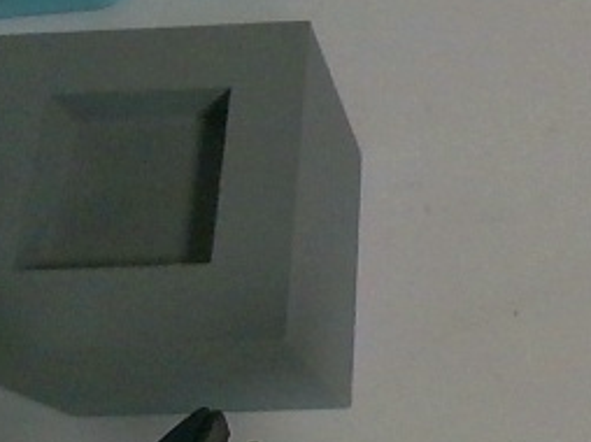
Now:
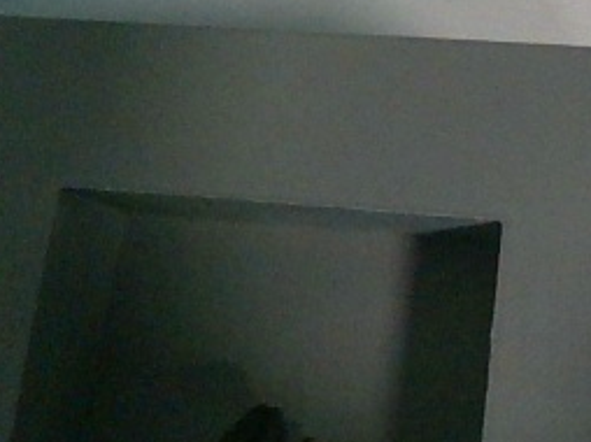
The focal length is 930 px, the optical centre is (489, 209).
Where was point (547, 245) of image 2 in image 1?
[251, 94]
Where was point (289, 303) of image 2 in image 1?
[151, 146]
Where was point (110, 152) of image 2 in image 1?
[72, 80]
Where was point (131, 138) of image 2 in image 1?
[81, 74]
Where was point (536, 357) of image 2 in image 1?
[246, 133]
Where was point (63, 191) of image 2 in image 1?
[52, 97]
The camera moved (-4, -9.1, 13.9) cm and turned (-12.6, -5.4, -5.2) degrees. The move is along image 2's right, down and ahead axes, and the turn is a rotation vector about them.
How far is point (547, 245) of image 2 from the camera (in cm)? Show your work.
Same point in image 1: (251, 94)
Lens distortion: small
With the camera's turn undone = (251, 94) rotated by (12.6, 5.4, 5.2) degrees = (353, -137)
Shift in y = -137 - 245 = -382 px
Pixels from centre = -137 - 209 = -346 px
Depth = (focal length · move down - pixels from centre · move ahead) / shift = (930 · (-9.1) - (-346) · 13.9) / (-382) = (-8463 - (-4809.4)) / (-382) = -3653.6 / (-382) = 9.6 cm
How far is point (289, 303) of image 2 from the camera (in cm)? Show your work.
Same point in image 1: (151, 146)
Lens distortion: small
With the camera's turn undone = (151, 146) rotated by (12.6, 5.4, 5.2) degrees = (252, -88)
Shift in y = -88 - 303 = -391 px
Pixels from centre = -88 - 209 = -297 px
Depth = (focal length · move down - pixels from centre · move ahead) / shift = (930 · (-9.1) - (-297) · 13.9) / (-391) = (-8463 - (-4128.3)) / (-391) = -4334.7 / (-391) = 11.1 cm
